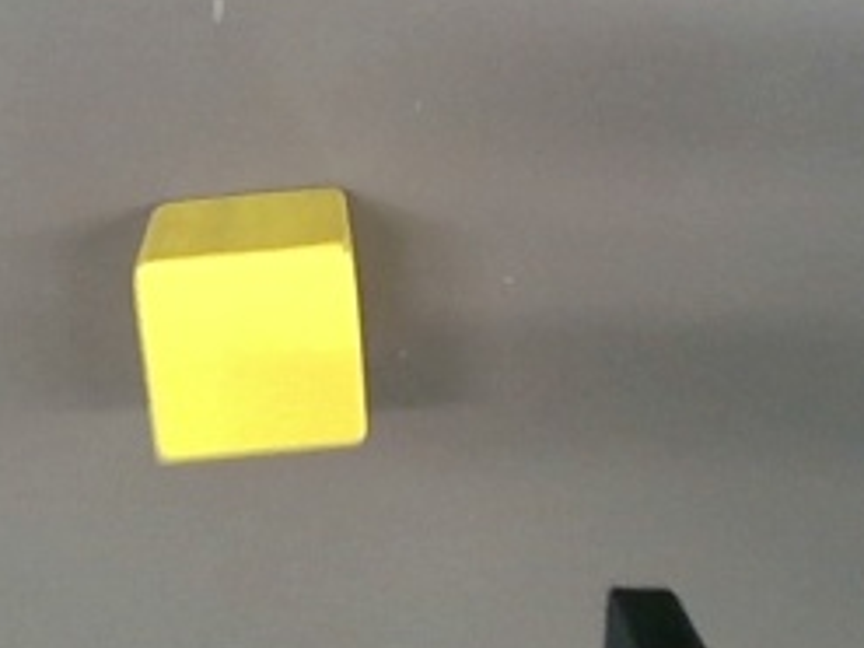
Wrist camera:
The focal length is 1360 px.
- Tell me the width of the yellow block in the real world. (Unit: centimetres)
= 5.2
- Could you estimate how far the yellow block is from the camera? (Unit: centimetres)
= 31.0
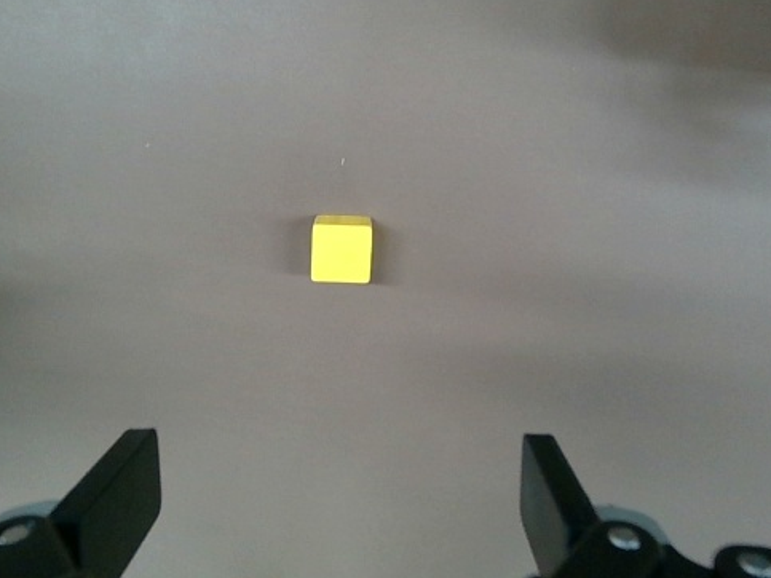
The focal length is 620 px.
- Tell me the width of the block in the real world. (Unit: centimetres)
= 5.3
- Could you estimate how far the block is from the camera? (Unit: centimetres)
= 51.6
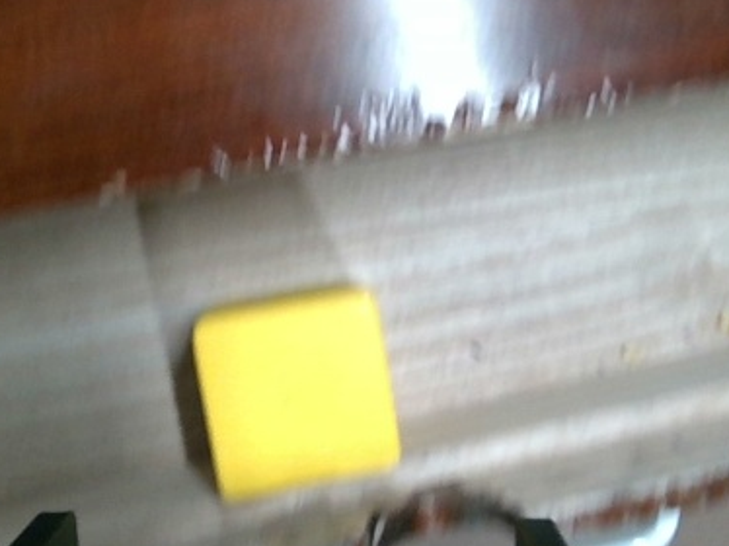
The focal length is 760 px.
- Could you estimate how far the block is from the camera? (Unit: centimetres)
= 20.1
